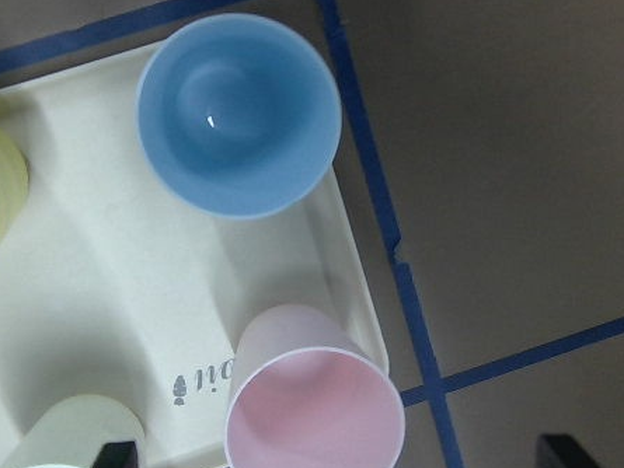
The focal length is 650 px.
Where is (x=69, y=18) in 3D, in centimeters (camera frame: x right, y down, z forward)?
(-11.4, -10.1, 29.9)

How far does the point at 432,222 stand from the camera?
35.4cm

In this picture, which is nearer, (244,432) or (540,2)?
(244,432)

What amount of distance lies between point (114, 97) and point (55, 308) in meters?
0.112

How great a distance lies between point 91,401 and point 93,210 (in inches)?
3.91

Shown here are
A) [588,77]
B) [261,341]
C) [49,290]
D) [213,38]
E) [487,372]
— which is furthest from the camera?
[487,372]

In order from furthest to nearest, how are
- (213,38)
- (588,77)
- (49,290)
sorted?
(588,77) → (49,290) → (213,38)

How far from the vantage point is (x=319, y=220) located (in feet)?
1.115

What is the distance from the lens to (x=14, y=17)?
0.295 metres

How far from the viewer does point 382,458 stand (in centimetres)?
29.1

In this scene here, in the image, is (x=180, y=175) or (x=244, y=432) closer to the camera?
(x=180, y=175)

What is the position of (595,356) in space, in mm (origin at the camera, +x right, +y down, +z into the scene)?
(166, 72, 391)

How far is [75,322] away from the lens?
0.332 metres

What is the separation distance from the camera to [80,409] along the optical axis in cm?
32.2

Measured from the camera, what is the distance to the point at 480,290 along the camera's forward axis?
369 mm

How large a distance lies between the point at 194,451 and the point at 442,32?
10.25 inches

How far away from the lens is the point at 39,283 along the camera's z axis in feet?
1.063

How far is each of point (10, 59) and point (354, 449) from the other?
9.60 inches

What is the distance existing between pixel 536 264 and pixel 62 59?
0.272 m

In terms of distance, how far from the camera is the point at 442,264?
361mm

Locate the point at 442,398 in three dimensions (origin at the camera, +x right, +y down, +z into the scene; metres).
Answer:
(0.075, 0.095, 0.380)

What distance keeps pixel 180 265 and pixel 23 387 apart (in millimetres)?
105

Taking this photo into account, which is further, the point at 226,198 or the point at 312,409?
the point at 312,409
